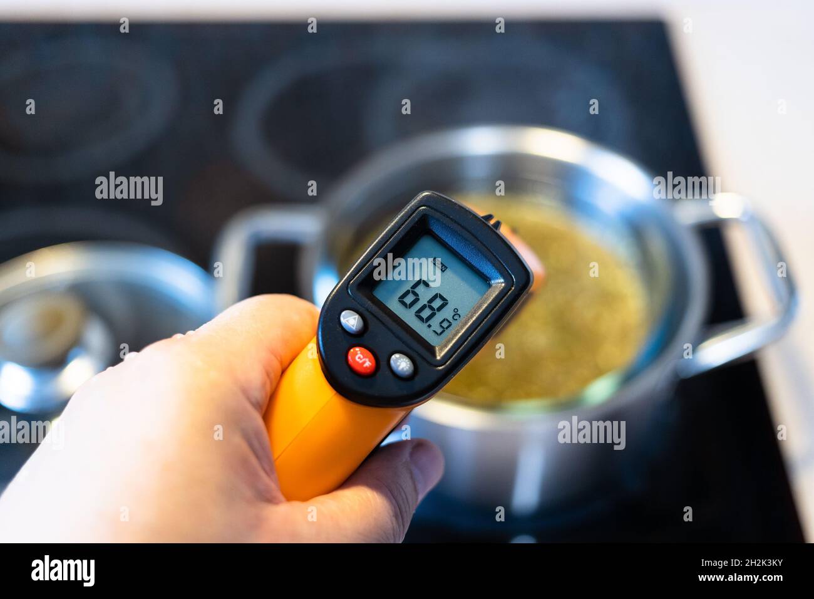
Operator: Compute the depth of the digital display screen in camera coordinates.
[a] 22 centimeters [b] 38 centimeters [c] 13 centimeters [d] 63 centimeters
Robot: [b]
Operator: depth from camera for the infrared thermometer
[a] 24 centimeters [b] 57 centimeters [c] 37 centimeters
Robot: [c]
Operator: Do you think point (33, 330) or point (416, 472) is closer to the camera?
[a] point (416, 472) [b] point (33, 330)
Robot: [a]
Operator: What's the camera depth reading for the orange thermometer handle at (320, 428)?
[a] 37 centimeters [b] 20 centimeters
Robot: [a]
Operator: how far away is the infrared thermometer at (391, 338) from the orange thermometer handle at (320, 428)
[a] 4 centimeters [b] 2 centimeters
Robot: [a]
